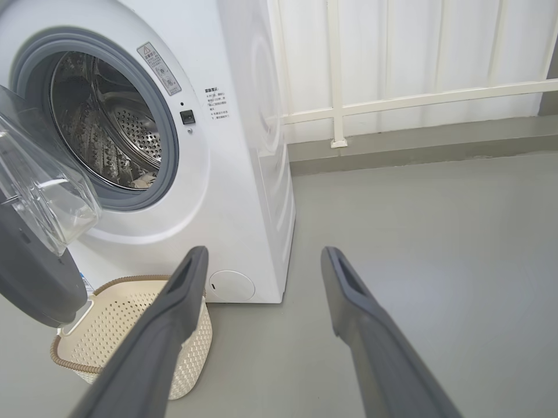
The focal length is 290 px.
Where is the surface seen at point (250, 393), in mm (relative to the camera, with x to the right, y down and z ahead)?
(-50, 319, 488)

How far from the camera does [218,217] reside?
1.709ft

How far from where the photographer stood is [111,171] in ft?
2.115

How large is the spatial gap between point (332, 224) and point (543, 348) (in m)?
0.522

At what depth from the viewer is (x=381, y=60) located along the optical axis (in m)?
1.093

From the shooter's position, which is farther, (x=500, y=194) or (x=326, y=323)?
(x=500, y=194)

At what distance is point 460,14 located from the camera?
0.992m

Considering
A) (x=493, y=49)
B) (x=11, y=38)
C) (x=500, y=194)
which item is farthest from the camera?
(x=493, y=49)

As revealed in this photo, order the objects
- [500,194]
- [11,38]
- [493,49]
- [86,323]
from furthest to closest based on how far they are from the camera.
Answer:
1. [493,49]
2. [500,194]
3. [86,323]
4. [11,38]

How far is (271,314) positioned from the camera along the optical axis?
0.632 m

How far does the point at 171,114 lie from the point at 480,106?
129.6 centimetres

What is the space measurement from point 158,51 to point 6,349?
0.821m

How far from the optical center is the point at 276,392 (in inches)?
19.09

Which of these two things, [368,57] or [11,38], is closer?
[11,38]

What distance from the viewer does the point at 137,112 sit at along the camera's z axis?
0.721 meters

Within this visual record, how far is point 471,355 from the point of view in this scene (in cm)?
49.7

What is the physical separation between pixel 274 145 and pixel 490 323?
0.537 metres

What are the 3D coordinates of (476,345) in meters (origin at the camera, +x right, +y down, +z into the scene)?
(0.338, 0.234, 0.512)

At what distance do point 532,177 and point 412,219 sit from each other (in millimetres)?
441

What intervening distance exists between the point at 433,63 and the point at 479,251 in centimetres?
74.7

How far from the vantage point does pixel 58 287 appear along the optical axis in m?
0.283

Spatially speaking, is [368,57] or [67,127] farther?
[368,57]

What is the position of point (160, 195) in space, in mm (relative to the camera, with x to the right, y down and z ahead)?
(-229, -25, 535)
